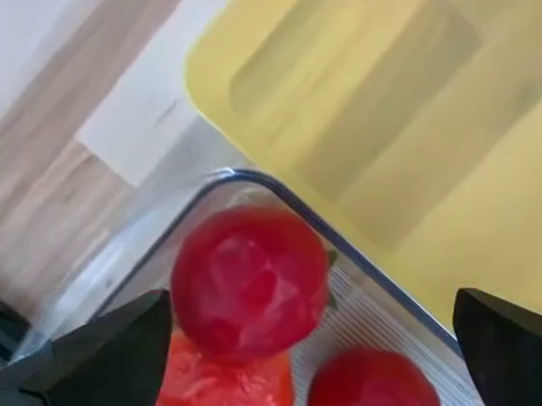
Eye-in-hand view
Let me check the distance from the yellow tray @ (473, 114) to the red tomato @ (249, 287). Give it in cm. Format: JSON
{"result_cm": 15.9}
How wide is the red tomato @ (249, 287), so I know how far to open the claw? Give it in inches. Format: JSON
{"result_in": 2.5}
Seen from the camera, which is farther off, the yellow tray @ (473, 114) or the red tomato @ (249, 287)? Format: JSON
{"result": "yellow tray"}
